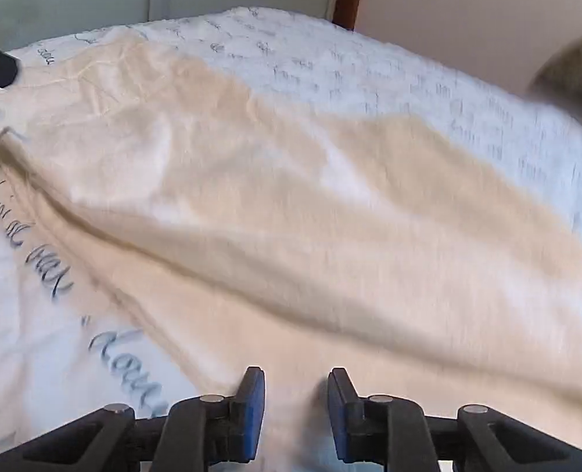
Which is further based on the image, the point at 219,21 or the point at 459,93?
the point at 219,21

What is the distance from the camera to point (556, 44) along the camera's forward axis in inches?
43.78

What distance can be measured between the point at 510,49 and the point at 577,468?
151.6 centimetres

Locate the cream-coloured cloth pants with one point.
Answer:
(277, 213)

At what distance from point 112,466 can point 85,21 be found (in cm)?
103.8

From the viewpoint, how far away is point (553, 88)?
1.161 meters

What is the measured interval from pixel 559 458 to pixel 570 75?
4.740 ft

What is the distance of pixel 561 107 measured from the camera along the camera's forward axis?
117.3cm

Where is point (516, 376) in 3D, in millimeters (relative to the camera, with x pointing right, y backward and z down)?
(92, -153, 56)

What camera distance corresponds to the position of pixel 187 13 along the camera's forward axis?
107.2cm

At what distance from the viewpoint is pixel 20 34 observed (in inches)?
28.30

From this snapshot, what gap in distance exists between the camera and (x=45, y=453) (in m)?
0.064

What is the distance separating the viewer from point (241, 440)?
85 mm

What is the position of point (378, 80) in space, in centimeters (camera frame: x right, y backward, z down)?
(11.6, -54.6, -21.0)

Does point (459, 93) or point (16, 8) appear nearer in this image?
point (459, 93)

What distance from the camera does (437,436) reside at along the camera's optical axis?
0.083 meters

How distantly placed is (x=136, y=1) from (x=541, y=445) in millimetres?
1125

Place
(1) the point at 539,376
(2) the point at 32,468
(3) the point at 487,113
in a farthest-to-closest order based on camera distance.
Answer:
(3) the point at 487,113
(1) the point at 539,376
(2) the point at 32,468
